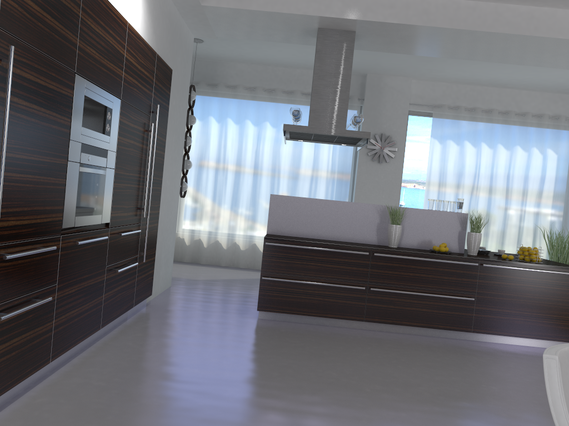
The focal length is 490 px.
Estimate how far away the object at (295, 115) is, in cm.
567.9
